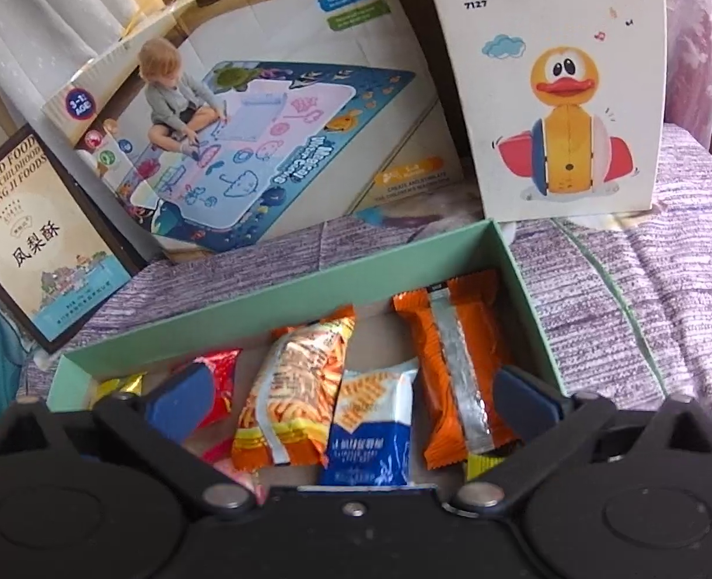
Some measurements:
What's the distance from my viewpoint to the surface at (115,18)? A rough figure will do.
27 centimeters
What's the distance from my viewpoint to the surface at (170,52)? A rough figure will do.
26 centimeters
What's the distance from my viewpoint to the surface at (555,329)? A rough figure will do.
25 centimeters
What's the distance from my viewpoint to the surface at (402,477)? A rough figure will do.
22 centimeters
